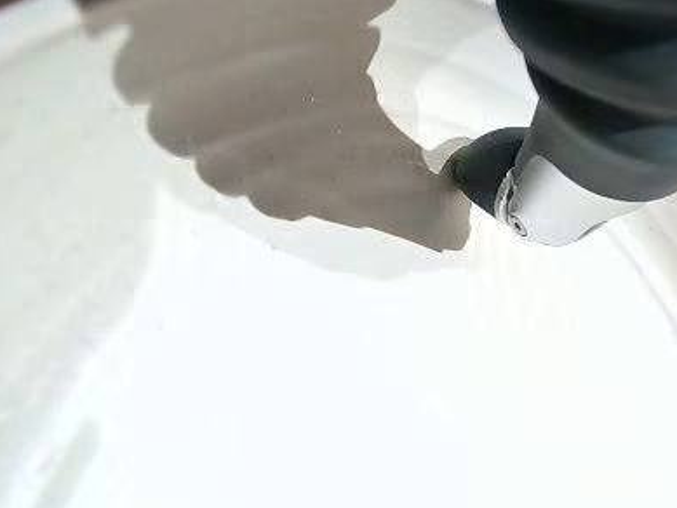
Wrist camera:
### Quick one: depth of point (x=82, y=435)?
8.2 centimeters.

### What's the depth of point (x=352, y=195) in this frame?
11.3 centimeters.

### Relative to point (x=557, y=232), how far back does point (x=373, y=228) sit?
2.0 centimeters.

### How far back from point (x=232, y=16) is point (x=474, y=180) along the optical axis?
2.2 centimeters.

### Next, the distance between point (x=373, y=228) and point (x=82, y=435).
6.3 centimeters.

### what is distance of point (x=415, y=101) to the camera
12.0 centimeters.

